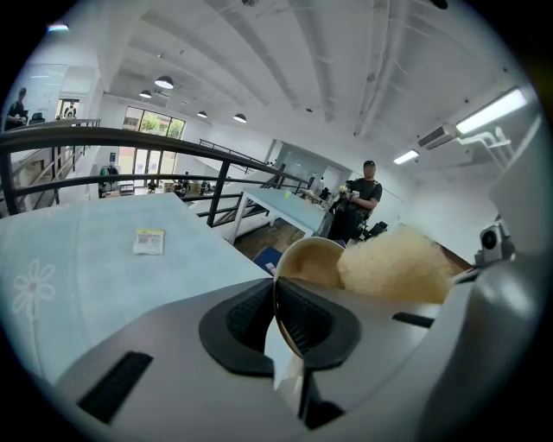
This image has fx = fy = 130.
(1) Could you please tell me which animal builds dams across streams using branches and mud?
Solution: The beaver
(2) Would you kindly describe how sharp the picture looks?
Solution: The picture looks rather soft and slightly blurry, with little fine detail.
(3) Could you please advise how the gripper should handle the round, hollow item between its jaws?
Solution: Hold its rim gently but securely.
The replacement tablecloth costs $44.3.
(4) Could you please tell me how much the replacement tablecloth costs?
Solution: $44.3
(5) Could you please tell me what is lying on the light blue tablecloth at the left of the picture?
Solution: It is a small, flat white packet with some yellow on it.
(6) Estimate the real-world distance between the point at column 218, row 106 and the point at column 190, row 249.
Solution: Just about 7.94 m.
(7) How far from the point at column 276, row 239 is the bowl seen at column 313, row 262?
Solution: Best guess: 1.97 m.
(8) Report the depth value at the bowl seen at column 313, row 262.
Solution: 0.14 m or so.
